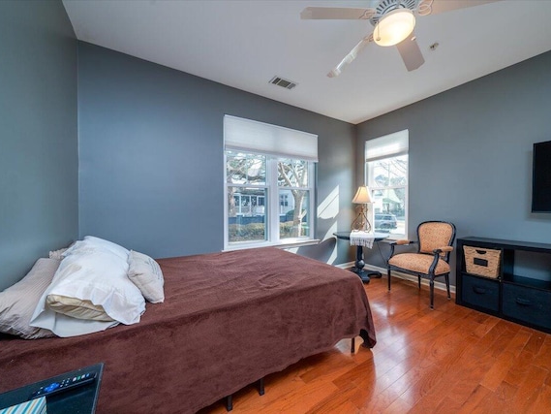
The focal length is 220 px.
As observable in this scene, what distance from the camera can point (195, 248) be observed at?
9.10ft

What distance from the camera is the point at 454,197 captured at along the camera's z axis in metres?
3.00

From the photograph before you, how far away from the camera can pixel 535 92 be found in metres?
2.33

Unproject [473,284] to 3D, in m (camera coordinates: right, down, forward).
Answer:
(2.30, 0.90, 2.53)

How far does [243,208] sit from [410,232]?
2656mm

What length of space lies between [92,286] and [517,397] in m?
2.56

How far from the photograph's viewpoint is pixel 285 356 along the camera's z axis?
4.88 feet

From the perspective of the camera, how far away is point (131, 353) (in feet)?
3.50

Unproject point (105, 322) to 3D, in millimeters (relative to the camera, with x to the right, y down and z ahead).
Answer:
(-807, 547, 1080)

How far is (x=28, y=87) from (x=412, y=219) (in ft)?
14.1

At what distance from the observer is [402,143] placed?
140 inches

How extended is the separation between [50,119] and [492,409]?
3441 millimetres

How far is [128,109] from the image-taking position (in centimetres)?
240

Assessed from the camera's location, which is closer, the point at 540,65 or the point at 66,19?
the point at 66,19

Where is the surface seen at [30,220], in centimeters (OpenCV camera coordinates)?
(-144, 8, 135)

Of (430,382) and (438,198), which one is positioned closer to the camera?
(430,382)

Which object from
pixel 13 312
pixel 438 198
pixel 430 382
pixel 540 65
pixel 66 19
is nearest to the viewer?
pixel 13 312

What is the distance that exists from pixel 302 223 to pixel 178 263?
2.09m

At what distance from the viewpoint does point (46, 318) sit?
3.26 feet

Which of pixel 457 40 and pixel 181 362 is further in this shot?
pixel 457 40

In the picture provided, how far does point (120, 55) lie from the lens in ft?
7.80

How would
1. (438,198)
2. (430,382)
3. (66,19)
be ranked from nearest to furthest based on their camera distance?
(430,382) → (66,19) → (438,198)

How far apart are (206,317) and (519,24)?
3393 mm
